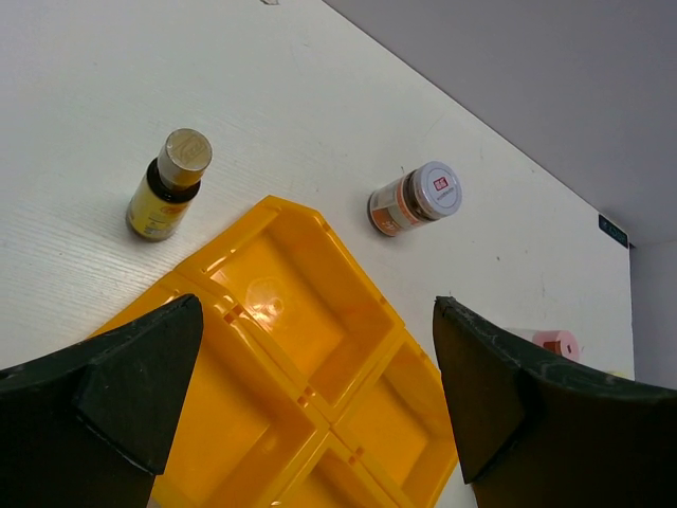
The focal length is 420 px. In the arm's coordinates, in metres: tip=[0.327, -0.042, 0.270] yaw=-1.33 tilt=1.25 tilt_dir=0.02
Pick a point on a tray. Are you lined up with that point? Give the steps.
Tray: at (278, 246)
Where the gripper would land, going straight down: (164, 350)
Gap right in the picture ≈ 0.098 m
Gap up in the picture ≈ 0.110 m
Picture right, in the arm's axes = (cos(yaw), sin(yaw)) = (cos(-1.33), sin(-1.33)) = (0.238, -0.971)
Picture up, in the arm's axes = (-sin(yaw), cos(yaw)) = (0.971, 0.238)
Move = gap right * picture right + gap up * picture up = 0.098 * (0.238, -0.971) + 0.110 * (0.971, 0.238) = (0.130, -0.069) m
Target = tip + move = (0.327, -0.042) + (0.130, -0.069) = (0.457, -0.111) m
Length of the move = sqrt(0.130^2 + (-0.069)^2) = 0.147 m
Lined up (within 0.02 m)? 0.147 >= 0.02, so no
